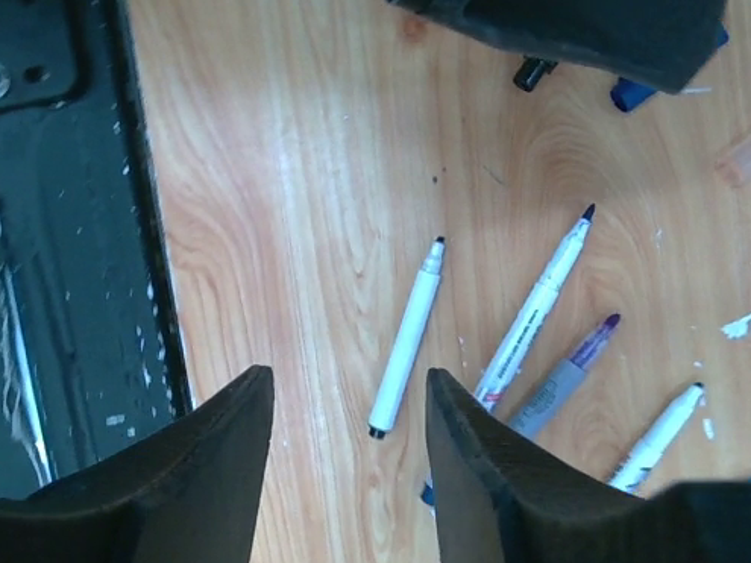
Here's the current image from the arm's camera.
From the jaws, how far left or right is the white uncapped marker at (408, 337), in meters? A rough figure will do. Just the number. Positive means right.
+0.02
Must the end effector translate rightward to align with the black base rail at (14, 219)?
no
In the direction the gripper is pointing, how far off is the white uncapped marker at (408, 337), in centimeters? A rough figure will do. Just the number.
6
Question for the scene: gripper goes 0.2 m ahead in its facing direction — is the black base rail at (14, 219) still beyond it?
no
